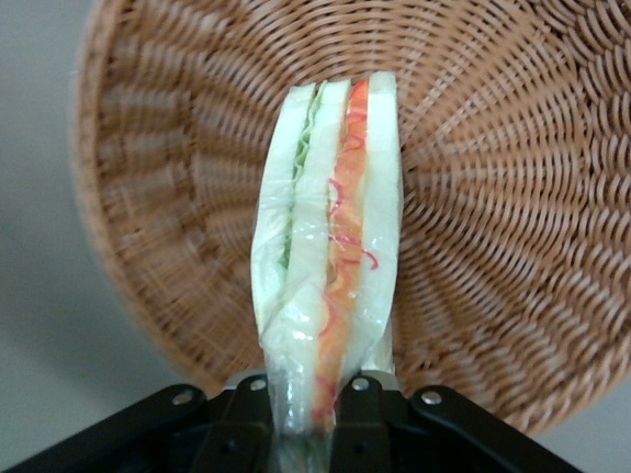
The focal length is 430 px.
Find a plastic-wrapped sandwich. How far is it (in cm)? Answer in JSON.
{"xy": [330, 199], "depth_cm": 14.7}
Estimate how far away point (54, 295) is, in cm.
29.3
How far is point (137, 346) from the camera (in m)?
0.294
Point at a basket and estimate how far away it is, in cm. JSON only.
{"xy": [544, 64], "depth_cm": 20.4}
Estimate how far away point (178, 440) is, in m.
0.103
